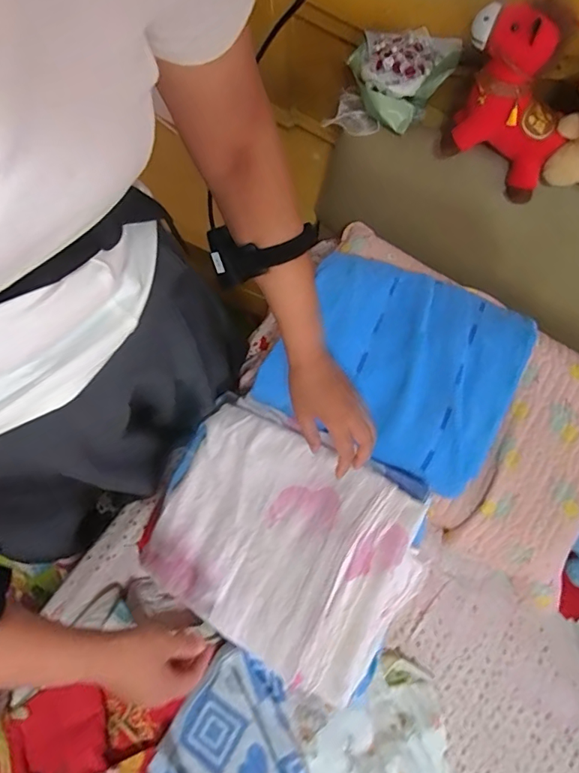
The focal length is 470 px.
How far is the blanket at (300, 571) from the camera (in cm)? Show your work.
Edges: (170, 479), (399, 612)
Real span: about 35.8 cm
Span in pixels = sqrt((399 - 170)^2 + (612 - 479)^2) = 265 px
Distance from the camera = focal length * real span / span in pixels = 470 * 35.8 / 265 = 63.5 cm
